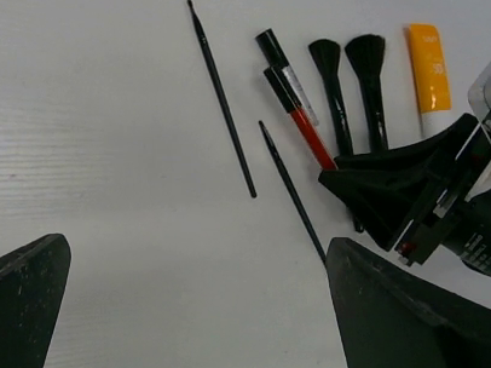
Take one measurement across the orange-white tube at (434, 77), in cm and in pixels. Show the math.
True size: about 3.4 cm
Edge pixels: (413, 81), (447, 75)
Apparent size = sqrt((447 - 413)^2 + (81 - 75)^2) = 35 px
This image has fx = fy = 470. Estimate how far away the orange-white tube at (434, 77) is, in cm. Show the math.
Distance = focal length * true size / apparent size = 470 * 3.4 / 35 = 45.7 cm
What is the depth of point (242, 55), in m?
0.382
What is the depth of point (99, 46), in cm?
32.9
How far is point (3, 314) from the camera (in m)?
0.106
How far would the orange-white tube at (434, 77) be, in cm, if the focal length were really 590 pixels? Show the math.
Distance = focal length * true size / apparent size = 590 * 3.4 / 35 = 57.3 cm
